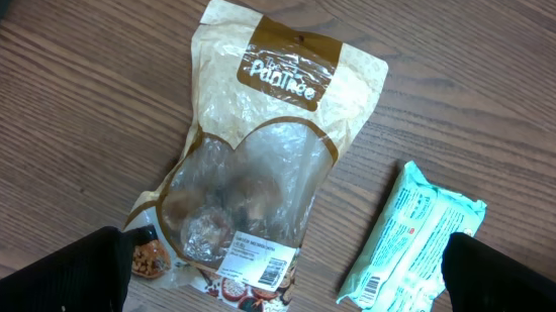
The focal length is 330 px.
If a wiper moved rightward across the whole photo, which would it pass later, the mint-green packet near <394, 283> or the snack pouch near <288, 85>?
the mint-green packet

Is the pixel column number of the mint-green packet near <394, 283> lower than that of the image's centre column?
no

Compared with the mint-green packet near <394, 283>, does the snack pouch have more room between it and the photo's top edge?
no

